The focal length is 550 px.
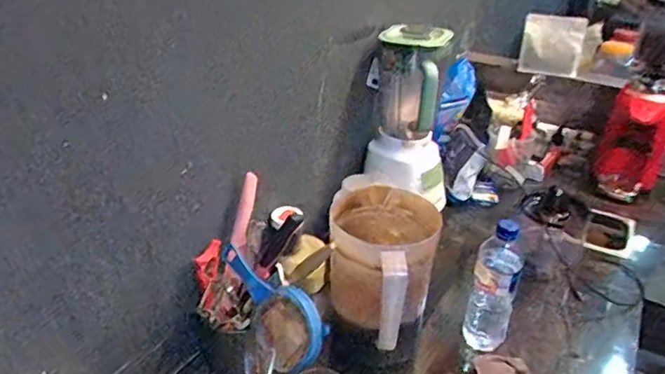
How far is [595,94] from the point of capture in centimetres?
145.9

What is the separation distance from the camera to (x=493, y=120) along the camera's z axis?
1.32 m

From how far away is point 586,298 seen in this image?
1026 mm

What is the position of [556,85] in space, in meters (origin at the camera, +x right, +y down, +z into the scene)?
(0.598, -0.270, 1.475)

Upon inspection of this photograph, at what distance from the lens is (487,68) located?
1.57 meters

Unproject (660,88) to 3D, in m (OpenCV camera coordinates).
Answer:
(0.814, -0.245, 1.373)

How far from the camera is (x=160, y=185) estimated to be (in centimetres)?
72.0

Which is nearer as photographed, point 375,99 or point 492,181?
point 375,99

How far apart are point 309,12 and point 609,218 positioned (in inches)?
33.73

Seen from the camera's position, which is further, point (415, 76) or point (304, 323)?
point (415, 76)

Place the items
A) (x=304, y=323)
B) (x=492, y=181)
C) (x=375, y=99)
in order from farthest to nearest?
(x=492, y=181) → (x=375, y=99) → (x=304, y=323)

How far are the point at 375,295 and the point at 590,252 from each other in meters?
0.61

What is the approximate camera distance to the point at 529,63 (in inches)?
59.03

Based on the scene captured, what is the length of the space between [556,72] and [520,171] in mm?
327

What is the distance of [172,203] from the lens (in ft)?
2.42

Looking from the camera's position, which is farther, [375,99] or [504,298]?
[375,99]

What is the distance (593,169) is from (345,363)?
0.96 metres

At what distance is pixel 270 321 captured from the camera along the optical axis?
28.45 inches

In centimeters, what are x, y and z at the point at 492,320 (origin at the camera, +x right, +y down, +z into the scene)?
(25.9, 21.6, 89.4)

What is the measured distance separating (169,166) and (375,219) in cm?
32.6

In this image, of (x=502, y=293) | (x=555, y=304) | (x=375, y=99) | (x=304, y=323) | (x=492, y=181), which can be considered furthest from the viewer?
(x=492, y=181)

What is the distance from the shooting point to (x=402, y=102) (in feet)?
3.59

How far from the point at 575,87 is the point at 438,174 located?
0.54 metres
